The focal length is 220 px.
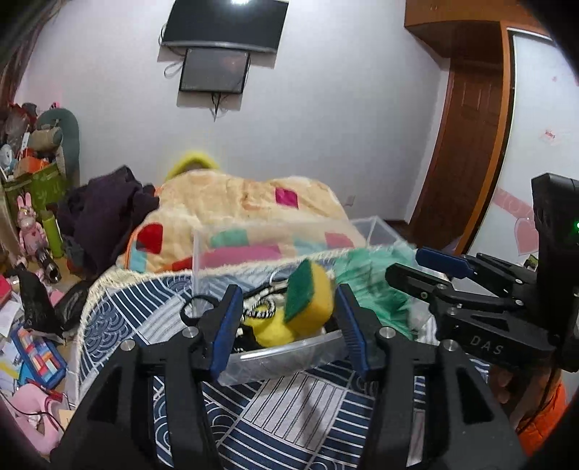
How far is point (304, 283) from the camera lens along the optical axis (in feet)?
0.620

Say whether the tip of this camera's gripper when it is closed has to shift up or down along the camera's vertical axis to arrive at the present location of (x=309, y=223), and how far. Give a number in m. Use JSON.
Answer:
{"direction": "up", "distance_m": 0.049}

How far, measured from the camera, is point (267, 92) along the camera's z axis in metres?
1.248

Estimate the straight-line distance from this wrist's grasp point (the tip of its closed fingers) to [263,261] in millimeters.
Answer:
176

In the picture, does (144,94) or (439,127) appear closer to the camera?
(144,94)

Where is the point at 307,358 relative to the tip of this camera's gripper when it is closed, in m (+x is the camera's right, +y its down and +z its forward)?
(0.015, 0.070, 0.037)

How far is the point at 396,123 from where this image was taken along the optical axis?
5.449 feet

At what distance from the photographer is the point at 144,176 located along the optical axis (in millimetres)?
1244

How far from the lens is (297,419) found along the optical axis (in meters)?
0.146

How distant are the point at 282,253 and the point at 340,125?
1547mm

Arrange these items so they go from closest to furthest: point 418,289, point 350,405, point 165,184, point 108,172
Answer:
point 418,289
point 350,405
point 165,184
point 108,172

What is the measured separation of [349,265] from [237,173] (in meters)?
1.418

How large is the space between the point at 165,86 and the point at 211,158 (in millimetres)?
609

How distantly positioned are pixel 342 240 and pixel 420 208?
7.380ft

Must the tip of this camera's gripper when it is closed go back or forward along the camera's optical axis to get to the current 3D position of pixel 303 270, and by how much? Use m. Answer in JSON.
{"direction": "forward", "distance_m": 0.076}

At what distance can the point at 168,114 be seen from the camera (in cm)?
110.3

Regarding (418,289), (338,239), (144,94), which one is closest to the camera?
(418,289)

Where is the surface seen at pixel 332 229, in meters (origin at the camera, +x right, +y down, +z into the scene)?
(0.060, -0.006, 0.311)

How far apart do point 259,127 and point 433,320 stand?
4.765 feet

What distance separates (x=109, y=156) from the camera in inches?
41.79

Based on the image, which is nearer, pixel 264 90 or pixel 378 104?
pixel 264 90

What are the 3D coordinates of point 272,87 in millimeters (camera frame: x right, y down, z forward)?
(-115, -967, 1239)

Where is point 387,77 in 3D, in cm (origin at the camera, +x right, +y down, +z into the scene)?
(82.0, -131.7, 140.2)

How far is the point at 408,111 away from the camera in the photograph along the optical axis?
1633 mm

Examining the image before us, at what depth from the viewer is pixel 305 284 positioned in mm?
187

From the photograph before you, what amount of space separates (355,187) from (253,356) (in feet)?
6.299

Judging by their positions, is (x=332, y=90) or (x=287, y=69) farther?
(x=332, y=90)
